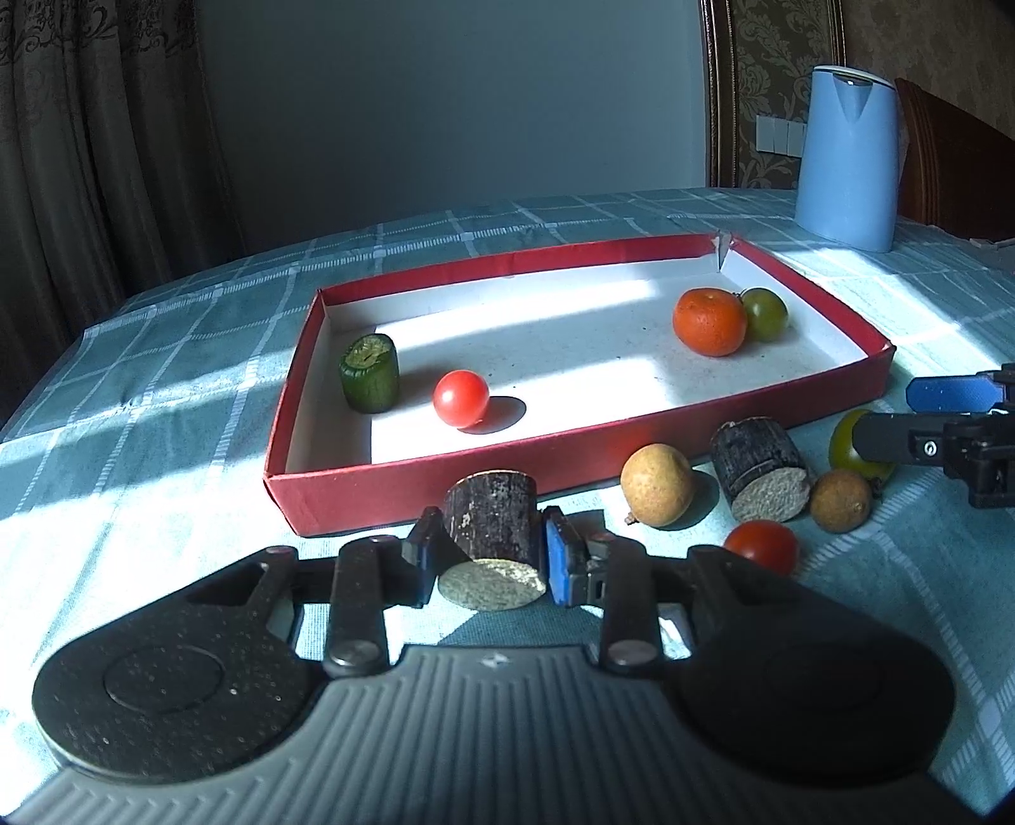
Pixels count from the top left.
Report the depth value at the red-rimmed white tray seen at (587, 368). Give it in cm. 25.7 centimeters
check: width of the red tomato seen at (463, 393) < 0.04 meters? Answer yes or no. Yes
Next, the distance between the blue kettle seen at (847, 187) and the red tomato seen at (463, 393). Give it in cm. 55.7 centimeters
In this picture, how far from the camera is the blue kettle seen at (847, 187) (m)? 0.415 meters
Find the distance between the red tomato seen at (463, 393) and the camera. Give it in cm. 21.0 centimeters
